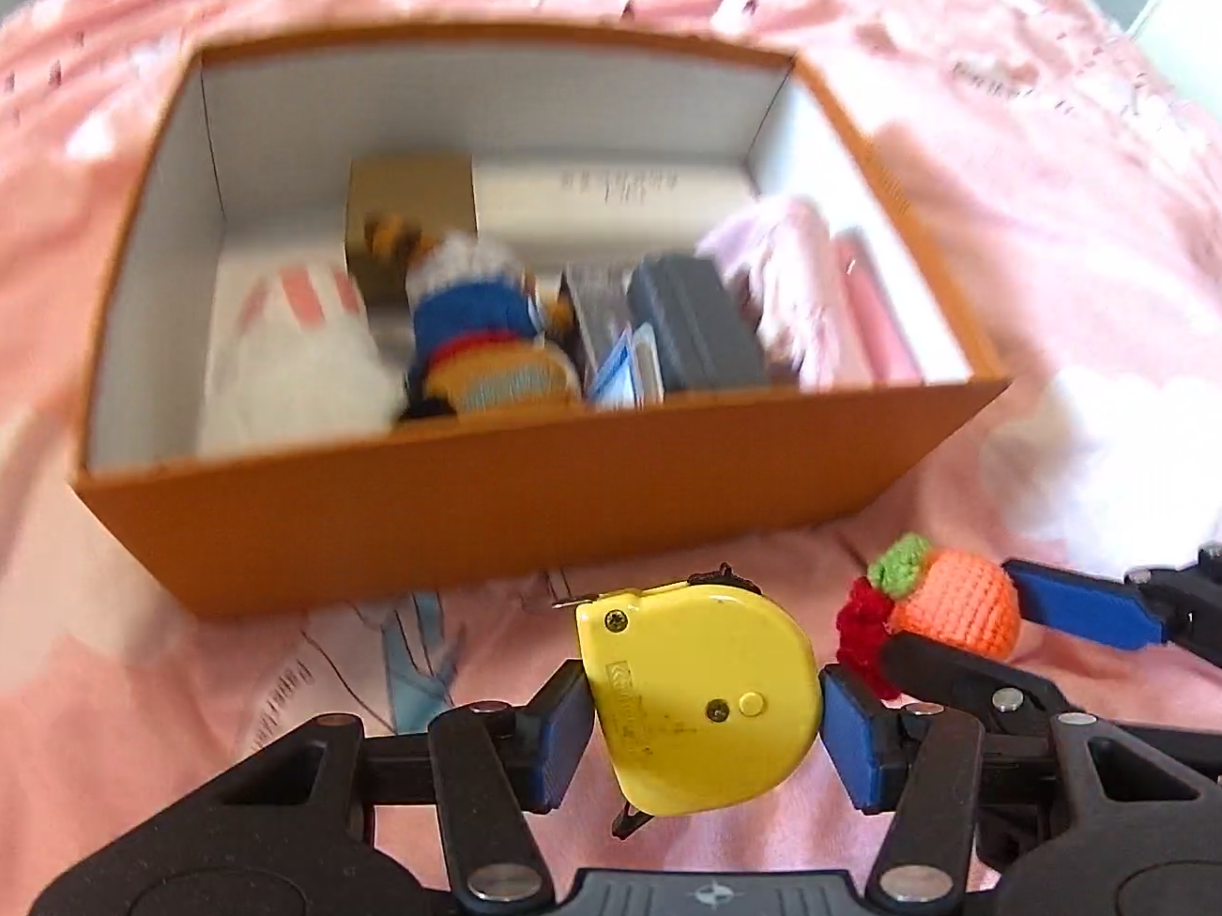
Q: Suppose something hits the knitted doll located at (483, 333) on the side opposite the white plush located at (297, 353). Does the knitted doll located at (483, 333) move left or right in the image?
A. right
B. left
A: B. left
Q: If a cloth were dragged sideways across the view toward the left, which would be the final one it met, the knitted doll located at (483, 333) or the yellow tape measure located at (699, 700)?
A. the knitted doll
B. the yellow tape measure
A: A. the knitted doll
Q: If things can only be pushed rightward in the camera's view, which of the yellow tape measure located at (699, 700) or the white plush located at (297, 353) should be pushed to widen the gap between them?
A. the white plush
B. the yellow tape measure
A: B. the yellow tape measure
